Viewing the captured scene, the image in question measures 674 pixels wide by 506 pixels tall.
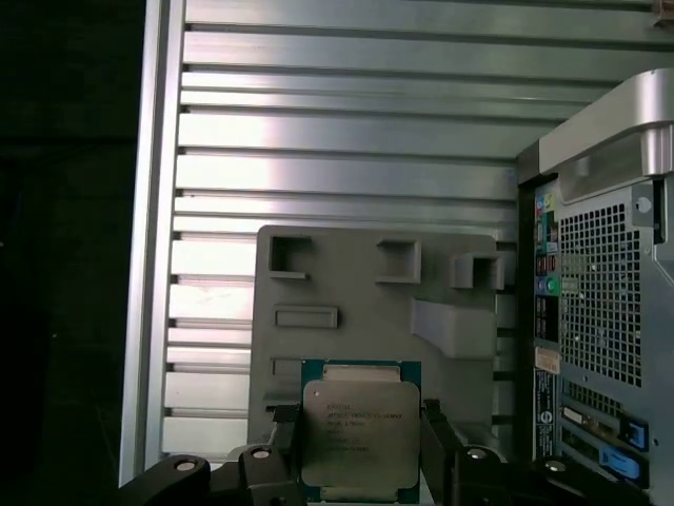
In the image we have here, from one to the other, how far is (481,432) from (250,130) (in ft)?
1.128

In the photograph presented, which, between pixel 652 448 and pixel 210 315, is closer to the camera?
pixel 652 448

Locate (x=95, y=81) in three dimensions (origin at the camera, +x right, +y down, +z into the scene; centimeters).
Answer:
(-70.7, -51.8, 122.1)

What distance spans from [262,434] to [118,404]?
40.56 inches

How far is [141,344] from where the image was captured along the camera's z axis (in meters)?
0.377

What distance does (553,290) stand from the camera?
13.33 inches

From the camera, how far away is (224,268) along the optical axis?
15.07 inches

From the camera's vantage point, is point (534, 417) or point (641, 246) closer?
point (641, 246)

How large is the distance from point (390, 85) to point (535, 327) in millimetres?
257

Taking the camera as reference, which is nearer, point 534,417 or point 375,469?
point 375,469

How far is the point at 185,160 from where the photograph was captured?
0.388m

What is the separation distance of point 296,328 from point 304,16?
0.968 ft

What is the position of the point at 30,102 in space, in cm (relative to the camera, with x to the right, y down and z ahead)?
(-89.6, -45.4, 121.5)

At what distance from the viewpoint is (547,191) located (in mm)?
351

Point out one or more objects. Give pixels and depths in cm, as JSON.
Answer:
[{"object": "cpu", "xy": [360, 447], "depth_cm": 15.0}, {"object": "grey tray", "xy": [348, 285], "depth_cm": 37.6}]

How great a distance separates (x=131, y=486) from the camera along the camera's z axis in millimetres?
92

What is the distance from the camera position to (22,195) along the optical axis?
1202 mm

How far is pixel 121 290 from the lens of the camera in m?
1.206
